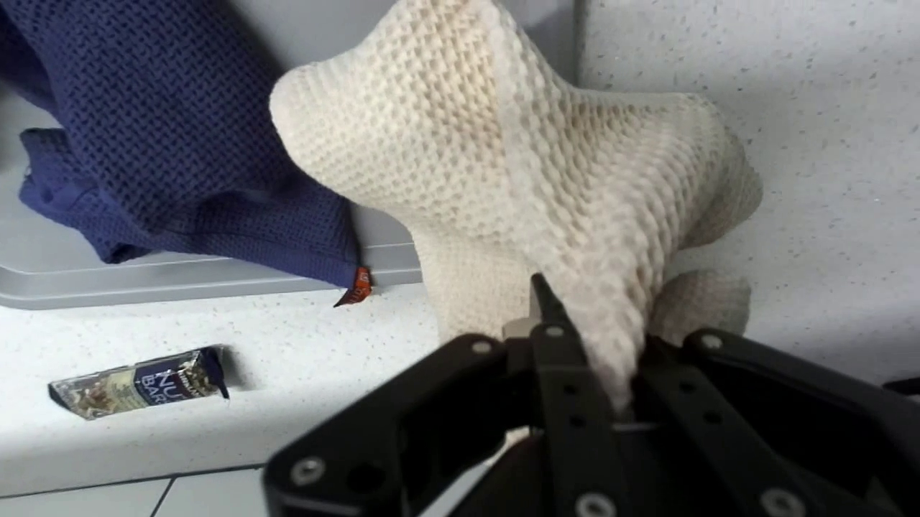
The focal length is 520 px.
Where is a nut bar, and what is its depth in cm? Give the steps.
Position in the image: (139, 382)
Opposite edges: (138, 362), (145, 407)
Size in pixels = sqrt((145 - 138)^2 + (407 - 362)^2) = 46 px
Real size ≈ 3.5 cm
Depth = focal length * real size / size in pixels = 520 * 3.5 / 46 = 39.6 cm
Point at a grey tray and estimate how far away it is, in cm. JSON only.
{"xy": [208, 283], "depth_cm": 33.8}
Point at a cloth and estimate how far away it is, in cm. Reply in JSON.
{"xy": [497, 158], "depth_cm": 15.0}
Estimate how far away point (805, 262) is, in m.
0.326
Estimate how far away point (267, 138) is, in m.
0.259
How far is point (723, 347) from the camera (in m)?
0.115
